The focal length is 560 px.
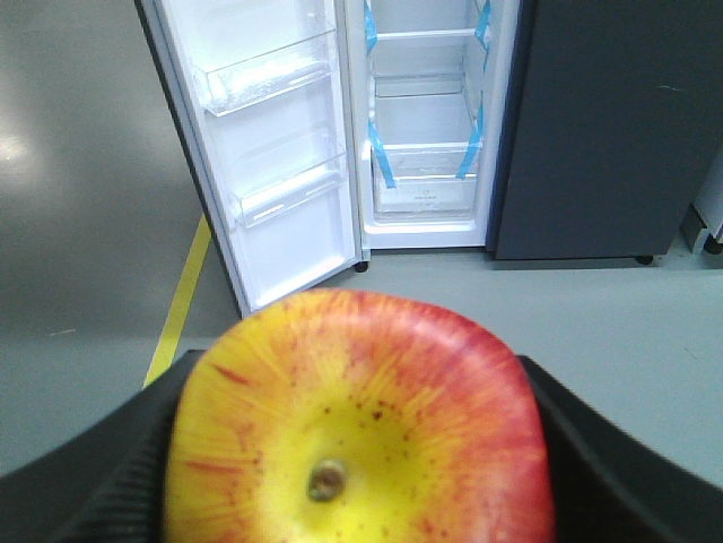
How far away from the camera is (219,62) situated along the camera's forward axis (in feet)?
3.34

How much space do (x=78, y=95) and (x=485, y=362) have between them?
2.89 meters

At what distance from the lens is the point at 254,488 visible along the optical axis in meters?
0.09

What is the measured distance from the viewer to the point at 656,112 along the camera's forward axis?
4.127ft

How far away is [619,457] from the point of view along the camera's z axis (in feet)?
0.26

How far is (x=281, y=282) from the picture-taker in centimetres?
147.6

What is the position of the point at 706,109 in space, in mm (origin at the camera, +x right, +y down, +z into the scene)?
(773, -323, 1252)

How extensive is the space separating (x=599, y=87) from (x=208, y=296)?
3.756ft

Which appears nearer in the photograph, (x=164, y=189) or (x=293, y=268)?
(x=293, y=268)

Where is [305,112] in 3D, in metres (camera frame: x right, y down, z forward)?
(-0.116, -0.303, 1.193)

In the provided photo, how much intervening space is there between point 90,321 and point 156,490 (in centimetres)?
166.7

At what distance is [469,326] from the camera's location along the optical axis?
0.331 ft

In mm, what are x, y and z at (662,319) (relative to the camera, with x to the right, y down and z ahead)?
(785, 170, 1457)

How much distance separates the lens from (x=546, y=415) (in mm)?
94

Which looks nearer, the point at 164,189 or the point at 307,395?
the point at 307,395

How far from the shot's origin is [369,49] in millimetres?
1360

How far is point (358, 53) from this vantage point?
128.6 cm

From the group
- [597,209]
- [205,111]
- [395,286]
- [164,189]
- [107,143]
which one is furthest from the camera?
[107,143]

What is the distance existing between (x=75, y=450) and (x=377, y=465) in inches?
1.86

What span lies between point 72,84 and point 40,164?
2.166 ft

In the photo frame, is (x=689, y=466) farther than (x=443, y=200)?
No

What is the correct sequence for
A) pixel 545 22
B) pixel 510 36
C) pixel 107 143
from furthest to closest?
pixel 107 143 → pixel 510 36 → pixel 545 22

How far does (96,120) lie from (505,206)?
1.82 m
